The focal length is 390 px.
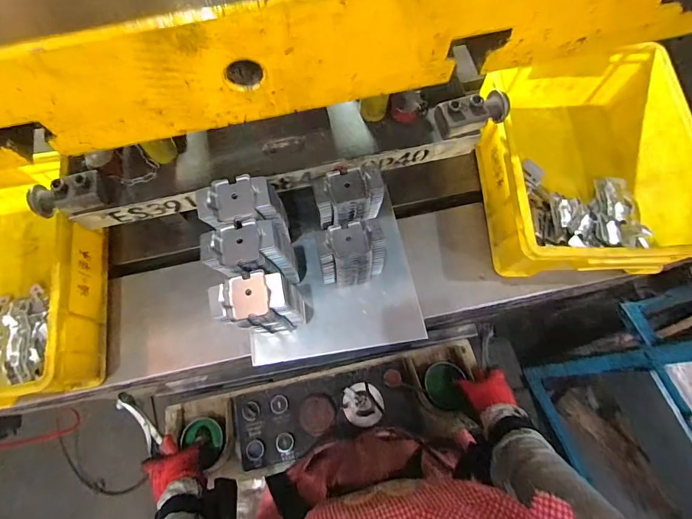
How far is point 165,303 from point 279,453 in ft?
1.022

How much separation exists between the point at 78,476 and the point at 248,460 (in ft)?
3.979

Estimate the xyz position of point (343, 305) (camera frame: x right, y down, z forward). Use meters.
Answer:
(-0.006, 0.072, 0.623)

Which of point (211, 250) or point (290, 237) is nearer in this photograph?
point (211, 250)

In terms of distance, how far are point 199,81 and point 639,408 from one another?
1138 millimetres

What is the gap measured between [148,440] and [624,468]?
1409mm

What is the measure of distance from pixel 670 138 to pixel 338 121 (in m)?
0.488

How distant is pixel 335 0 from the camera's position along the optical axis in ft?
0.653

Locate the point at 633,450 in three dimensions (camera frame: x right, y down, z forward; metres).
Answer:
(0.892, 0.593, 1.324)

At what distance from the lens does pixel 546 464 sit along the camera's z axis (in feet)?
1.503

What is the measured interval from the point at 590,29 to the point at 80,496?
190.6cm

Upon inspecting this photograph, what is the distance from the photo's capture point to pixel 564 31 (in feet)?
0.865

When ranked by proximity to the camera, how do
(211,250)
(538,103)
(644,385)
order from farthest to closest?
(644,385)
(538,103)
(211,250)

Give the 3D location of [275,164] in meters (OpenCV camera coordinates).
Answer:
(-0.102, -0.138, 0.554)

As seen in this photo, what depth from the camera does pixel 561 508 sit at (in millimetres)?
242

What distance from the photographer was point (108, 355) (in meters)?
0.585

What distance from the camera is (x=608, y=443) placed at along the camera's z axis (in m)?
1.333

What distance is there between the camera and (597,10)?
253mm

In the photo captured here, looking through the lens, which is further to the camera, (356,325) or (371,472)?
(356,325)

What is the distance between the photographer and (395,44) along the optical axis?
9.28 inches

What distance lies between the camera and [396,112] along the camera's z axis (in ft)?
1.814

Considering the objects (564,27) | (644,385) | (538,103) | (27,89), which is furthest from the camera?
(644,385)

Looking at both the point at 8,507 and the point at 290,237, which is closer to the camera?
the point at 290,237
